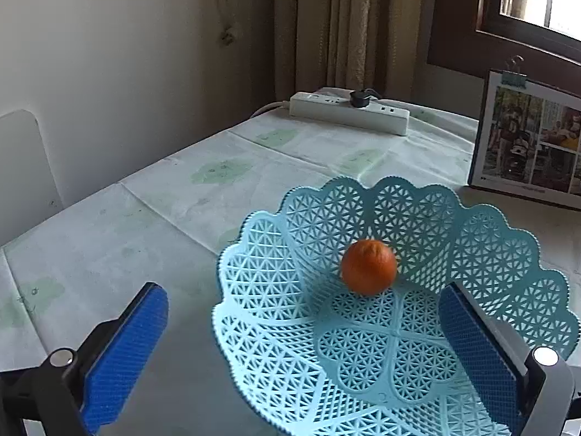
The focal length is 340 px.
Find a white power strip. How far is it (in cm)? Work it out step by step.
Position in the image: (388, 119)
Opposite edges: (289, 100), (408, 121)
Size in the image = sqrt((408 - 289)^2 + (121 - 100)^2) = 121 px
Real size ≈ 18.8 cm
Distance = focal length * real size / size in the image = 340 * 18.8 / 121 = 52.8 cm
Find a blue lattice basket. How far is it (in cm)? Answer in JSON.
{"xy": [366, 381], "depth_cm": 17.3}
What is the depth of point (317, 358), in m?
0.187
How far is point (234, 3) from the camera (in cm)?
71.3
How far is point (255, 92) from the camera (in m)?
0.882
